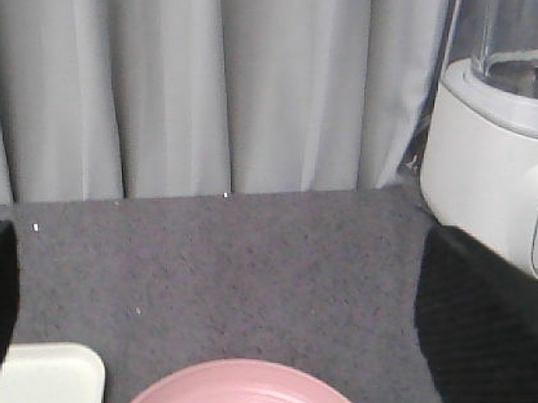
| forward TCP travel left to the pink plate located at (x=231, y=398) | 10.8 in |
